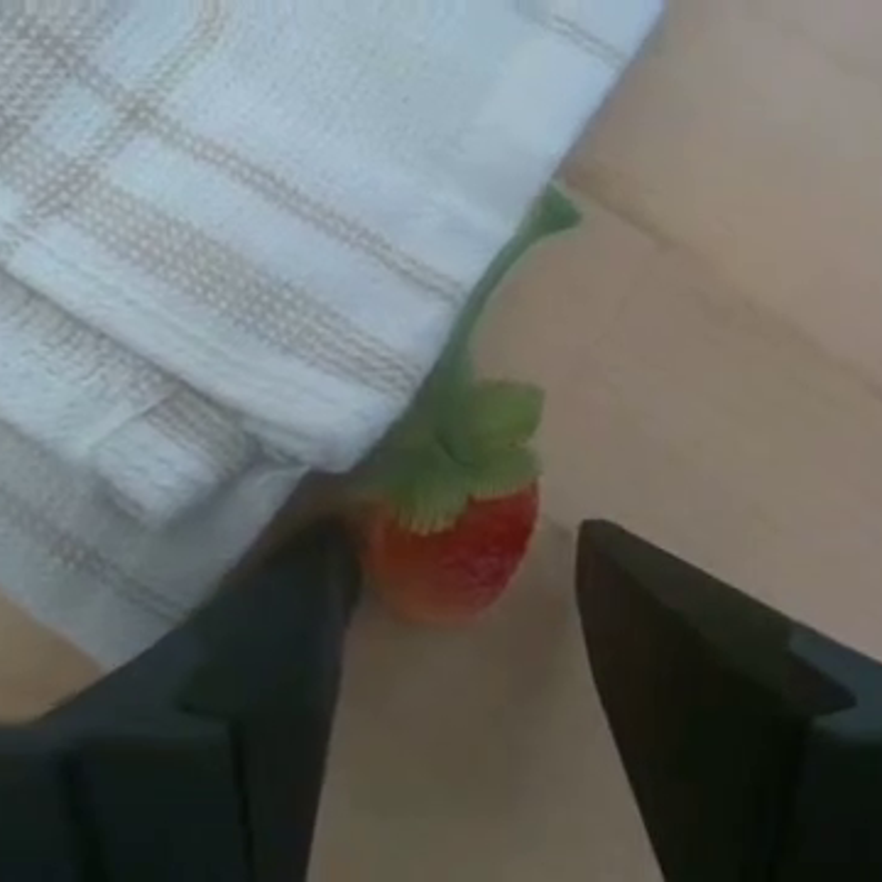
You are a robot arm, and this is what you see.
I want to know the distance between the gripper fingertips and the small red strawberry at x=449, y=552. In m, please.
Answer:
Around 0.012m to the small red strawberry at x=449, y=552.
